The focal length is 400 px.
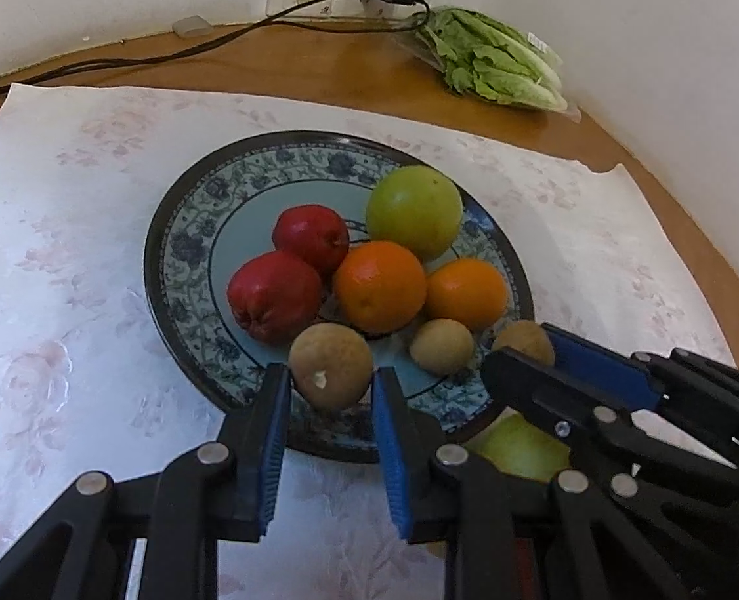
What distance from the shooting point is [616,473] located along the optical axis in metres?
0.079

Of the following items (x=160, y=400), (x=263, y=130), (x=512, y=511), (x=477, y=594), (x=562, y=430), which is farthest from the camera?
(x=263, y=130)

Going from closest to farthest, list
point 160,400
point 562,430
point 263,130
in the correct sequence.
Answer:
point 562,430 → point 160,400 → point 263,130

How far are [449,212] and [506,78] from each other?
30.7 centimetres

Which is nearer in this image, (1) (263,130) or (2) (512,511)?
(2) (512,511)

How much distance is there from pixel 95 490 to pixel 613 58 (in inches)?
27.64

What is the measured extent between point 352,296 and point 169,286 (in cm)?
6.8

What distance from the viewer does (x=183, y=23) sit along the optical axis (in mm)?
300

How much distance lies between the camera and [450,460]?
0.266 feet

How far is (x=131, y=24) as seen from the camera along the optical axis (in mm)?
269

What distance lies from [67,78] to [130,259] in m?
0.220

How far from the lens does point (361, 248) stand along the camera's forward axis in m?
0.147

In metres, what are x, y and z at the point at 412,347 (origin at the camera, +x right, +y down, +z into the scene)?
(0.017, 0.018, 0.155)

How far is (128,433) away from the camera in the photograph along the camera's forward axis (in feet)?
0.379

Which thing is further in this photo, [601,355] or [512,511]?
[601,355]

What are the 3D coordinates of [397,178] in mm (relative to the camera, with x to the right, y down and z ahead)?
(13, -52, 169)

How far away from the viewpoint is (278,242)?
0.154 m

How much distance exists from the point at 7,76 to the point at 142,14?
146mm

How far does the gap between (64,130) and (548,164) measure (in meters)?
0.388

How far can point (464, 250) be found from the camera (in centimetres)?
20.9

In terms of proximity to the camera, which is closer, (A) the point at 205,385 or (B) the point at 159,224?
(A) the point at 205,385

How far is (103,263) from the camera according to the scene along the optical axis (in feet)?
0.481

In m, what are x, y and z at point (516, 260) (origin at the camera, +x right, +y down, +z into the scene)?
(0.077, -0.020, 0.200)
